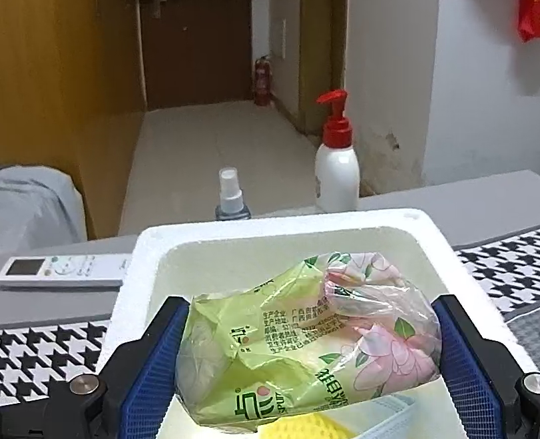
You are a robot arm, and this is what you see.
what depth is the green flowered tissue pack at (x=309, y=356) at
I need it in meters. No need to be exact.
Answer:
Around 0.10m
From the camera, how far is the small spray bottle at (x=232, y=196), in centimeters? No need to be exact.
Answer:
Around 39cm
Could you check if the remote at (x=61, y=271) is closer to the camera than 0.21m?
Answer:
No
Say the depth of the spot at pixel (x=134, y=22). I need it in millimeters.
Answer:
Around 3078mm
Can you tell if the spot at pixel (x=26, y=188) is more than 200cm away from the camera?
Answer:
No
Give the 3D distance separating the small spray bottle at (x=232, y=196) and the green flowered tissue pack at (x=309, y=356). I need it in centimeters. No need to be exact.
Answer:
Around 30cm
